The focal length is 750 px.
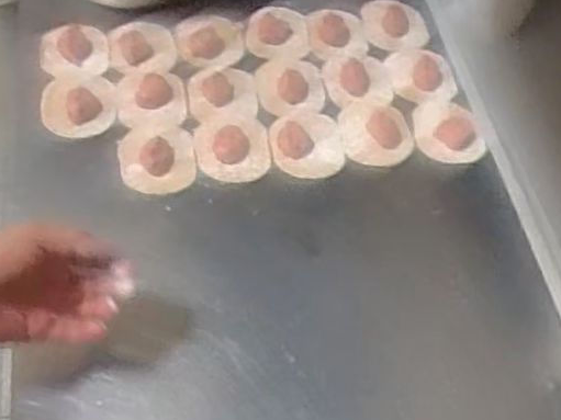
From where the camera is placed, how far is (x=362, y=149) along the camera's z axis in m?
0.772

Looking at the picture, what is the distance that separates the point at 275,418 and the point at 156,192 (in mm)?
253

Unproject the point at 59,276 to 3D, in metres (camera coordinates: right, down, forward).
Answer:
(-0.157, 0.048, 0.532)

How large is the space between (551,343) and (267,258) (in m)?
0.261

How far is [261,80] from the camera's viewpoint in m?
0.814

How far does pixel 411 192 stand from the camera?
29.09 inches

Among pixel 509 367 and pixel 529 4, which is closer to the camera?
pixel 509 367

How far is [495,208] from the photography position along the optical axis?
2.385ft

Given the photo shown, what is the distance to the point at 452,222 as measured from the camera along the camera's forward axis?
0.722 meters

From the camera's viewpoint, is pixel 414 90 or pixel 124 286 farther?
pixel 414 90

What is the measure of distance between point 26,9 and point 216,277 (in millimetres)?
866

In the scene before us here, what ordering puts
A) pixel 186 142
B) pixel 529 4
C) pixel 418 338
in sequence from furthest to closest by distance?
pixel 529 4
pixel 186 142
pixel 418 338

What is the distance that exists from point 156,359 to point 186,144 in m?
0.234

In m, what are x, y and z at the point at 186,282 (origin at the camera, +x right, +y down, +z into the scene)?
(-0.084, 0.064, 0.665)

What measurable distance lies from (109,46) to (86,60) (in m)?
0.030

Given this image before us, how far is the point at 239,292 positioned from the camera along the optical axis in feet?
2.183

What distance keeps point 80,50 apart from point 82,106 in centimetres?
8.2

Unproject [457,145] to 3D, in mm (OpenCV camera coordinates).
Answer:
(183, -67, 772)

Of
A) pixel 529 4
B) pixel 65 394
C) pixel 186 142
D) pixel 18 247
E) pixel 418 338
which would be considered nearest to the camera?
pixel 18 247

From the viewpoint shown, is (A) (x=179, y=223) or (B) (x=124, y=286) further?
(A) (x=179, y=223)

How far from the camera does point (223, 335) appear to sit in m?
0.643

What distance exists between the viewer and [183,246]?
2.246ft

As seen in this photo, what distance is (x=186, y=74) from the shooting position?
819mm
